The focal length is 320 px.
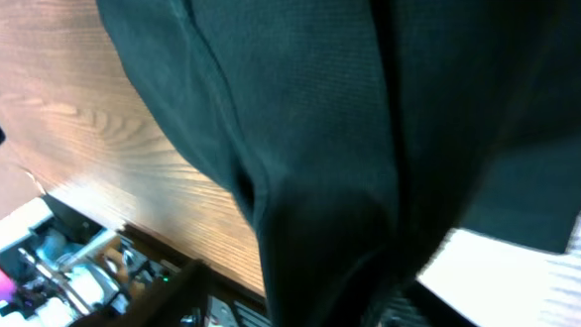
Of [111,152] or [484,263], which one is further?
[111,152]

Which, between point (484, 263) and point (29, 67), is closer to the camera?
point (484, 263)

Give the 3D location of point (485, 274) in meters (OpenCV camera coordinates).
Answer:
(0.104, 0.059, 0.170)

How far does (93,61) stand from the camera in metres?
0.285

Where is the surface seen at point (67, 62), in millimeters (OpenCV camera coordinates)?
(-221, -100, 316)

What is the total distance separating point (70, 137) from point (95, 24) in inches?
9.50

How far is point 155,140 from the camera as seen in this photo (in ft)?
0.979

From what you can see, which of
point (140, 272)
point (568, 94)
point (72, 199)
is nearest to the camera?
point (568, 94)

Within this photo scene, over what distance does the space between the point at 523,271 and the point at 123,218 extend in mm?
505

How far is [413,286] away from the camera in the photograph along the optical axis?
0.073 m

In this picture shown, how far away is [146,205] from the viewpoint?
0.405 metres

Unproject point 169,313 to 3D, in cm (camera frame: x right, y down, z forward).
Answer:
(-2.5, 3.1, 6.6)

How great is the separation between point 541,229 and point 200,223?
0.949ft

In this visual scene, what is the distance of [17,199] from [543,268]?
894 mm

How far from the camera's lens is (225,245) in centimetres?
33.4

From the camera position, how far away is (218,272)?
387 mm

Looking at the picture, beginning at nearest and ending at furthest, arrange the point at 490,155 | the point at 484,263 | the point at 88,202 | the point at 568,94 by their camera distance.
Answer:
the point at 568,94 → the point at 490,155 → the point at 484,263 → the point at 88,202

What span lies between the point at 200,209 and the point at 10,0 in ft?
0.911

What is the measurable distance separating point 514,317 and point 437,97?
0.439ft

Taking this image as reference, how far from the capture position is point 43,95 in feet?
1.339

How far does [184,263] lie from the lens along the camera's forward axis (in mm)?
415

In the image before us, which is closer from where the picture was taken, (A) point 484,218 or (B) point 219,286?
(A) point 484,218

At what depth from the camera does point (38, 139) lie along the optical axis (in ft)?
1.752
